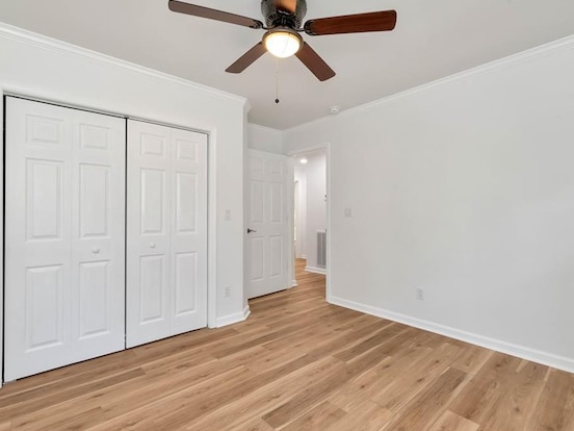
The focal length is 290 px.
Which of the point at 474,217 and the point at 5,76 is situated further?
the point at 474,217

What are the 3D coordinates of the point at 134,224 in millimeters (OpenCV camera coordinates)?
(-1421, 82, 2644)

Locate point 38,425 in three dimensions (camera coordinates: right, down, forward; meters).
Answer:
(-1.46, 1.23, 1.66)

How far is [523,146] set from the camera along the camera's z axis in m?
2.48

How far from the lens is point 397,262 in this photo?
3.31 meters

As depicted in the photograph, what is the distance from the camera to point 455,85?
284 cm

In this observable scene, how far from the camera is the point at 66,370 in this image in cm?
226

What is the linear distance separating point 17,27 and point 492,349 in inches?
182

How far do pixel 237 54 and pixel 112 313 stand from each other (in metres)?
2.51

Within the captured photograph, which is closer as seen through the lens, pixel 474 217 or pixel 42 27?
pixel 42 27

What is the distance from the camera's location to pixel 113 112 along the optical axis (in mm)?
2508

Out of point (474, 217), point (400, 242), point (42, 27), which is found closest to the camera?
point (42, 27)

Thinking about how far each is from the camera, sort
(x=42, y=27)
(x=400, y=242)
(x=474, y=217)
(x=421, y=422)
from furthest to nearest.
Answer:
(x=400, y=242), (x=474, y=217), (x=42, y=27), (x=421, y=422)

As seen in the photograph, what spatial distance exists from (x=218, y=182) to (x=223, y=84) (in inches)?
40.2

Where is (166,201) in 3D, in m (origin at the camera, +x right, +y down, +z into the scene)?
(-1.20, -0.14, 2.83)

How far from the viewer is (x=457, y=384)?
6.92 ft

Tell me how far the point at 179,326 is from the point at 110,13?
269cm

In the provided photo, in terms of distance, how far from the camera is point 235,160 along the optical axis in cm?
331

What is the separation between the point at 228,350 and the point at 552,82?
140 inches

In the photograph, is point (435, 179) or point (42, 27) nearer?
point (42, 27)

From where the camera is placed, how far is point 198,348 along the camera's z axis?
8.68ft

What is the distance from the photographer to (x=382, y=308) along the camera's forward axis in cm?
345

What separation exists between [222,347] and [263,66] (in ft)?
8.54
